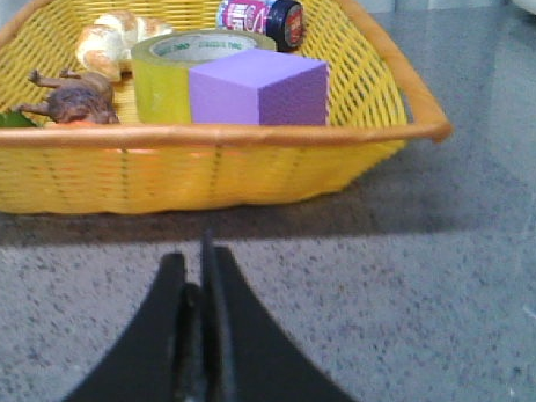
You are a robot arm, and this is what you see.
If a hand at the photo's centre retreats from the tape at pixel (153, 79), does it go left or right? right
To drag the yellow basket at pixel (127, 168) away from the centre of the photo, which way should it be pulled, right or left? left
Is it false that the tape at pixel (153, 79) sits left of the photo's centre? no
